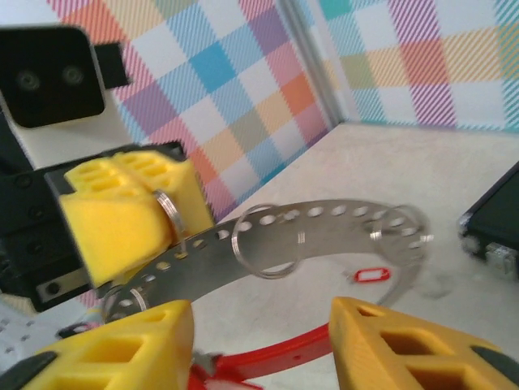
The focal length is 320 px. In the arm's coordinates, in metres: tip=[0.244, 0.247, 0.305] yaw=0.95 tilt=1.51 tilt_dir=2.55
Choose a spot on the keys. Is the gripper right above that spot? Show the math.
Keys: at (372, 275)
Spot straight below the gripper: below the picture
Offset right in the picture ≈ 0.035 m
Offset up in the picture ≈ 0.264 m
Picture right, in the arm's axes = (cos(yaw), sin(yaw)) = (cos(0.95), sin(0.95)) = (0.582, 0.813)
Picture up, in the arm's axes = (-sin(yaw), cos(yaw)) = (-0.813, 0.582)
Move = offset right · picture right + offset up · picture up = 0.035 · (0.582, 0.813) + 0.264 · (-0.813, 0.582) = (-0.194, 0.182) m
Goal = tip + move = (0.244, 0.247) + (-0.194, 0.182) = (0.050, 0.429) m
Length of the move = √((-0.194)² + 0.182²) = 0.266 m
Lined up (within 0.02 m)? 0.266 ≥ 0.02, so no
